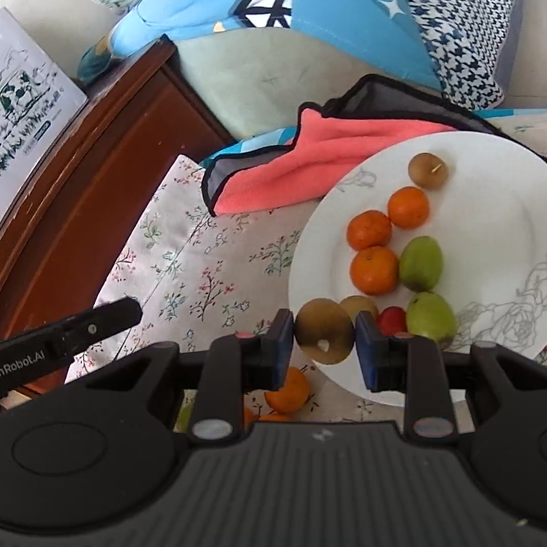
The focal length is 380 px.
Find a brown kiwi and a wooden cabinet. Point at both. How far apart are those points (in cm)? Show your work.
Brown kiwi: at (325, 331), depth: about 13.5 cm
Wooden cabinet: at (90, 199), depth: about 37.7 cm
Offset across the image: about 27.9 cm
Depth offset = 37.7 - 13.5 = 24.2 cm
Straight-line distance = sqrt(offset across the image^2 + depth offset^2) = sqrt(27.9^2 + 24.2^2) = 36.9 cm
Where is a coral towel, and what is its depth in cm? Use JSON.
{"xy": [317, 159], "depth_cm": 33.3}
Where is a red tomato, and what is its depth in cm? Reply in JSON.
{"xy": [391, 320], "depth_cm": 21.2}
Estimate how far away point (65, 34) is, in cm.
57.5
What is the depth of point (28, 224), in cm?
30.6
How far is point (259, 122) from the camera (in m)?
0.487
